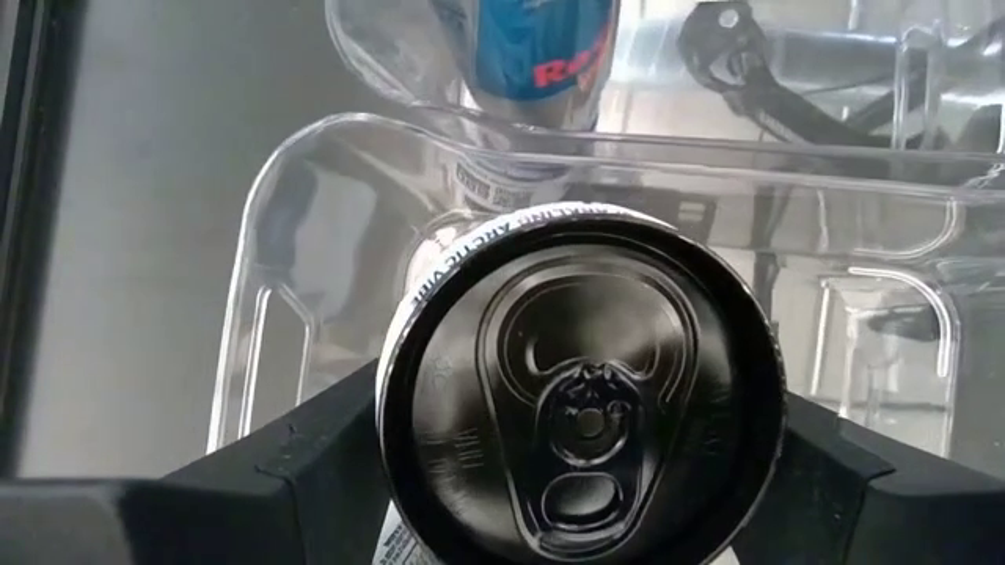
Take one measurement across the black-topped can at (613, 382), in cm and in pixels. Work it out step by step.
Real span ≈ 5.5 cm
Edge pixels: (377, 384), (782, 381)
Span in pixels = √((782 − 377)² + (384 − 381)²) = 405 px
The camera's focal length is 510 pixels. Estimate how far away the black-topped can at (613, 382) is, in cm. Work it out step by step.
Distance = focal length × real span / span in pixels = 510 × 5.5 / 405 = 6.9 cm
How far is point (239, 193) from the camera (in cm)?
25.7
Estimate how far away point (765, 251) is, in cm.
21.2
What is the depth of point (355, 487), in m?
0.075
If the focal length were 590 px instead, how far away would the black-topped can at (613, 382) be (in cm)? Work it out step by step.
Distance = focal length × real span / span in pixels = 590 × 5.5 / 405 = 8.0 cm
